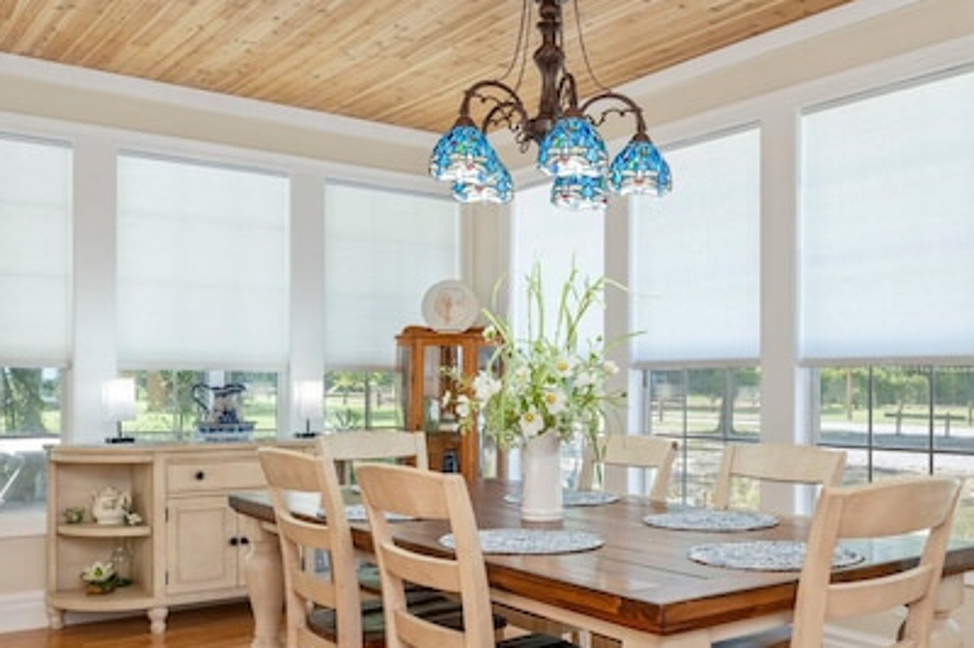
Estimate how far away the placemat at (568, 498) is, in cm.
335.9
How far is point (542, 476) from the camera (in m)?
2.893
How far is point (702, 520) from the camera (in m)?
2.842
